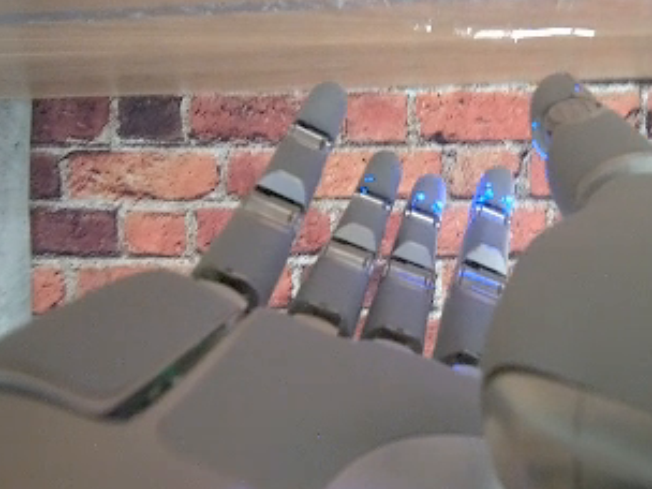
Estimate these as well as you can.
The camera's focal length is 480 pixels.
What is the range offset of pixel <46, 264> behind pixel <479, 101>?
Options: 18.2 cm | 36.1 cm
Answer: 18.2 cm
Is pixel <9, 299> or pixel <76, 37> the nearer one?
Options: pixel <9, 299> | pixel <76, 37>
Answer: pixel <76, 37>
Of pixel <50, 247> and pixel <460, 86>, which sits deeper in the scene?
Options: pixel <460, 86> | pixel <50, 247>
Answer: pixel <50, 247>
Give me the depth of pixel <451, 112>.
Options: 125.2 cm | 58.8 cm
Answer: 58.8 cm
